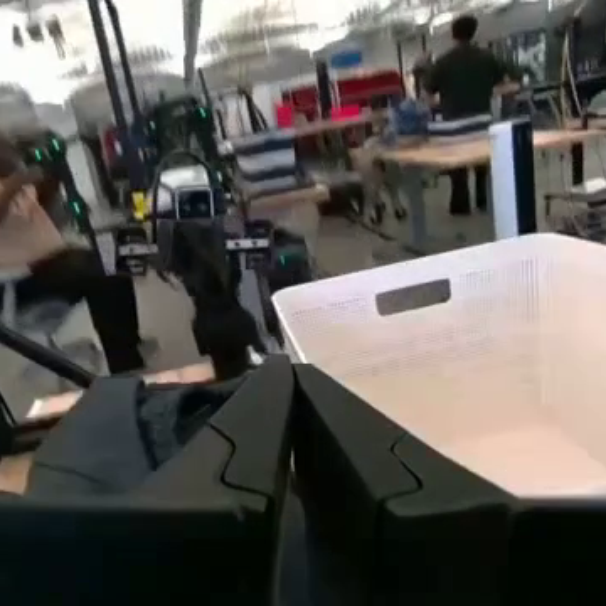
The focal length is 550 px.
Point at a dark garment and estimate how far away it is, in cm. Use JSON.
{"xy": [467, 73], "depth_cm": 316.9}
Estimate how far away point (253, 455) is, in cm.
6.8
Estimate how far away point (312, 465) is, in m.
0.093
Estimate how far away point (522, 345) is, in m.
0.572
